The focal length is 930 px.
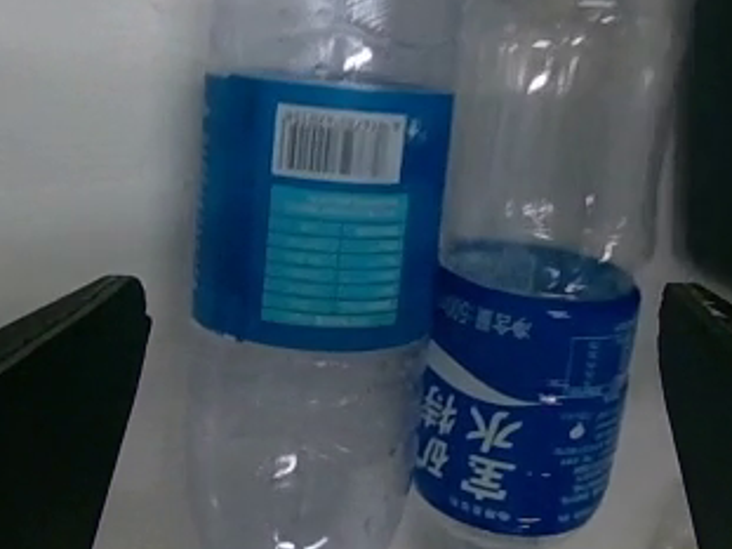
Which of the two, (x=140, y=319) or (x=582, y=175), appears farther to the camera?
(x=582, y=175)

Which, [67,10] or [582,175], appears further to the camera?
[582,175]

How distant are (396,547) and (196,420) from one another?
0.10 m

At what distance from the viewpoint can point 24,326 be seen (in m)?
0.12

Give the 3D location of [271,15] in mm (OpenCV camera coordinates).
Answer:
(-22, -62, 219)

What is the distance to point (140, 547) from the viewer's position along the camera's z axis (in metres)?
0.29

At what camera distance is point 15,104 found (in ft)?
0.81

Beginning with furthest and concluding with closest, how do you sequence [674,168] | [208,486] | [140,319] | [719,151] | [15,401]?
[674,168] > [719,151] > [208,486] > [140,319] > [15,401]

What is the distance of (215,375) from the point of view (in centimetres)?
24.5

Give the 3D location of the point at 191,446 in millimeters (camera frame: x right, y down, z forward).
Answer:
(-48, 48, 267)

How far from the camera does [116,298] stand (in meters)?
0.14

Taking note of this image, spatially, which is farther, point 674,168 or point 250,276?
point 674,168

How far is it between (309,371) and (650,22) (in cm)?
16.2

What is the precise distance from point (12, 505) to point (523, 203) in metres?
0.21

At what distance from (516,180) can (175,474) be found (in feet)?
0.45

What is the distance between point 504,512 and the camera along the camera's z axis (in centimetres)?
25.6

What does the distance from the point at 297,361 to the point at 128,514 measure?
92 mm

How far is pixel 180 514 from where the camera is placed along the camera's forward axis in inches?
11.48

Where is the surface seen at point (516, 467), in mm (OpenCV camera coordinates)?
(41, 51, 250)

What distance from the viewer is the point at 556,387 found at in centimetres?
24.3

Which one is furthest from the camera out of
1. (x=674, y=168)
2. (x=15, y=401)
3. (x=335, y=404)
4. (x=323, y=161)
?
(x=674, y=168)

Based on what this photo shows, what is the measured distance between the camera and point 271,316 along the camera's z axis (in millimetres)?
221

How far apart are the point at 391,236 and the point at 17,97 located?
108mm
